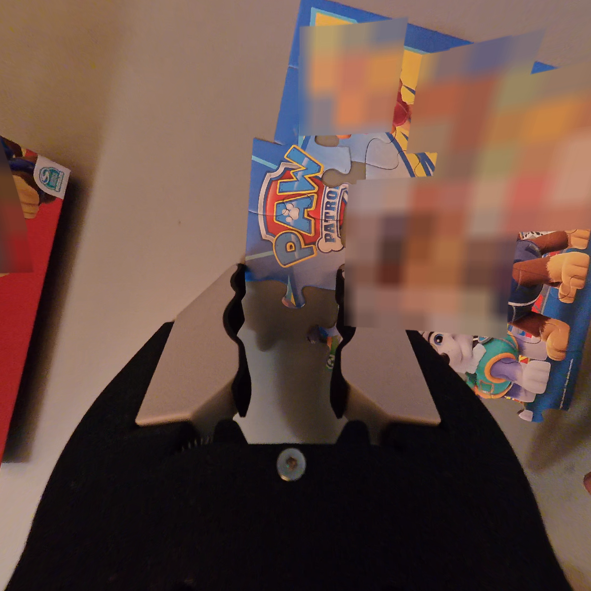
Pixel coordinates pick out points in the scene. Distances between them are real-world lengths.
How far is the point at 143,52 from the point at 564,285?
0.300 metres

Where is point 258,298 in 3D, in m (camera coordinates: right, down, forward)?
(-0.023, 0.002, 0.153)

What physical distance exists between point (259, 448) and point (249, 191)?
5.43 inches

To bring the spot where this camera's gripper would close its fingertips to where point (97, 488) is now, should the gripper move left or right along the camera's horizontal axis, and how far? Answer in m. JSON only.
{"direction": "left", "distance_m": 0.040}

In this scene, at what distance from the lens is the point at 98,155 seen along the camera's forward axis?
14.3 cm

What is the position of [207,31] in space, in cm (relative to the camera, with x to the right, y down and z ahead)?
(-5.1, -15.4, 14.5)

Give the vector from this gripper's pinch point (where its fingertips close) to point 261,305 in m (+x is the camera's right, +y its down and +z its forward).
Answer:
(-0.021, 0.021, 0.001)

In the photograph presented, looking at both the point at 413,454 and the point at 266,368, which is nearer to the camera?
the point at 413,454

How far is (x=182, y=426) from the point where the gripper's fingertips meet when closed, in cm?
10.7

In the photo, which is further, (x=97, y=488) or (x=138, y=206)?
(x=138, y=206)

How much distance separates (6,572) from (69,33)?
1.031ft

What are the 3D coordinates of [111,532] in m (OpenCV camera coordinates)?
(-0.031, 0.040, 0.041)

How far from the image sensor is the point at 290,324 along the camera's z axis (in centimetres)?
15.5

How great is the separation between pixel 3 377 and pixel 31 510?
89mm

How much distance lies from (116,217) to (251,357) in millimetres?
115

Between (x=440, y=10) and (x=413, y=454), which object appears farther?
(x=440, y=10)

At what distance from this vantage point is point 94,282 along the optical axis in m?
0.145

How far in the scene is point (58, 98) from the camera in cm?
14.0

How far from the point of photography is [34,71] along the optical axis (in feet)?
0.454

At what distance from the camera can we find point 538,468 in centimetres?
17.1

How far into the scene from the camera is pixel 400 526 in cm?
4.2

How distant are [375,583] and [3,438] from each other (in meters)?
0.193

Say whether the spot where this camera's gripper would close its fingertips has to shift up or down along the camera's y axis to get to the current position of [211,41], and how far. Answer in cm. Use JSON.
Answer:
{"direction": "up", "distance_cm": 13.4}

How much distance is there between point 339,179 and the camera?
15.4 cm

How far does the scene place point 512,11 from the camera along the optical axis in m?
0.157

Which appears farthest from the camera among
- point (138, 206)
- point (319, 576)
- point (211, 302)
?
point (138, 206)

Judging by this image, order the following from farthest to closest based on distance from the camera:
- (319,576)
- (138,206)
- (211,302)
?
(138,206)
(211,302)
(319,576)
